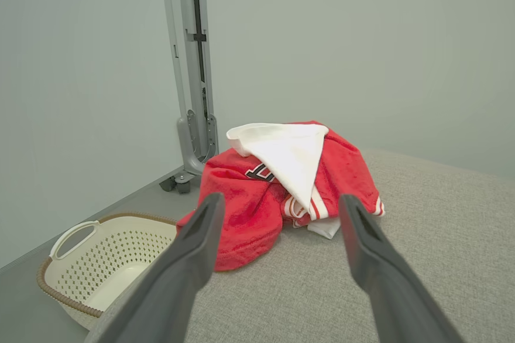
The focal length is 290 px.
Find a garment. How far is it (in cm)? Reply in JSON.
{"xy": [287, 169], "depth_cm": 29.5}
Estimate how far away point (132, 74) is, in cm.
73.7
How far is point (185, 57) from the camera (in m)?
0.869
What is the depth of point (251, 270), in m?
0.271
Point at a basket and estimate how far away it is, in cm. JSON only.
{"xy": [83, 276], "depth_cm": 63.8}
